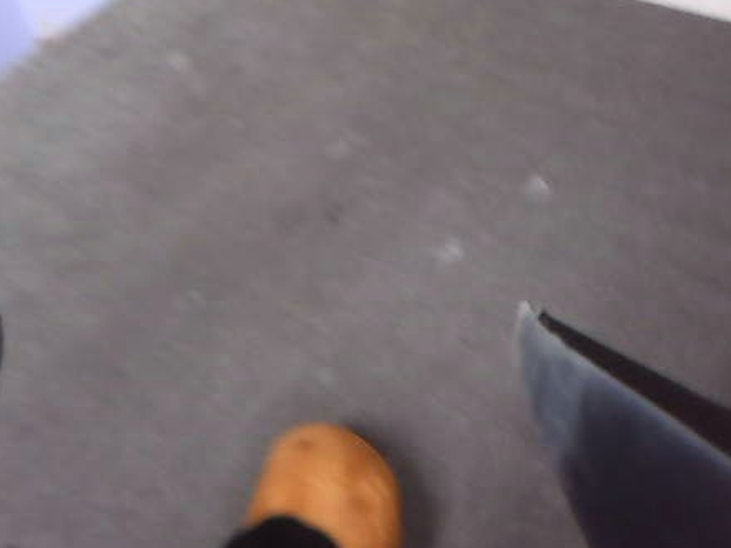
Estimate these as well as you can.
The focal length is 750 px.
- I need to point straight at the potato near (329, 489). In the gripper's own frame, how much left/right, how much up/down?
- Shift 2.3 cm right and 15.0 cm down.
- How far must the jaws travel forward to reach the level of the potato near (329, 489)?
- The potato near (329, 489) is 11.7 cm ahead.
